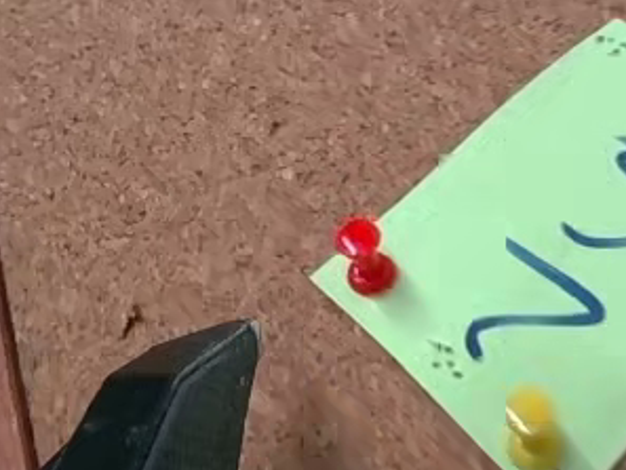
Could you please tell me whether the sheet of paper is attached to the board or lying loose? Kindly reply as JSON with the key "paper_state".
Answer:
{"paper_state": "attached"}
Please give distance of the point at <464, 175> from the green note seen at <589, 287>.
Answer:
Around 28 mm.
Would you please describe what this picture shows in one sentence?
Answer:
A light green paper with dark blue handwriting is fixed to a brown cork board with a red push pin and a yellow one, while a dark gripper finger reaches in from the lower left.
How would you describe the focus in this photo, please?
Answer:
Slightly soft, with some blur.
Give me the depth of the green note seen at <589, 287>.
Answer:
The green note seen at <589, 287> sits about 125 mm away.
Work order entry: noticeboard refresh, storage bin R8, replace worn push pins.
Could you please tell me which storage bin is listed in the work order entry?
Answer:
The storage bin listed is R8.
